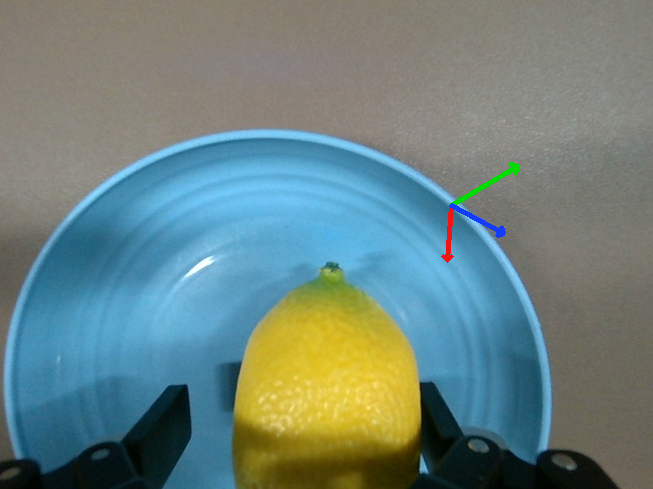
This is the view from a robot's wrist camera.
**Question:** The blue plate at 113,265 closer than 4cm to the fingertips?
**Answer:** Nope

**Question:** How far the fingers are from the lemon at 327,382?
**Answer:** 6.6cm

